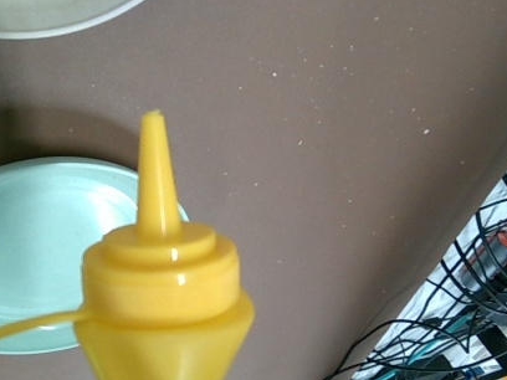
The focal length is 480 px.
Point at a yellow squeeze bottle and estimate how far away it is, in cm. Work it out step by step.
Pixel: (164, 325)
Opposite edges: (83, 300), (234, 357)
Apparent span = √((234 - 83)² + (357 - 300)²) = 161 px
Real span ≈ 3.9 cm
Distance from the camera = focal length · real span / apparent span = 480 · 3.9 / 161 = 11.6 cm
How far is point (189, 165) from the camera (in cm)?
34.9
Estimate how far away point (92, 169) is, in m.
0.29
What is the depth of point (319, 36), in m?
0.31
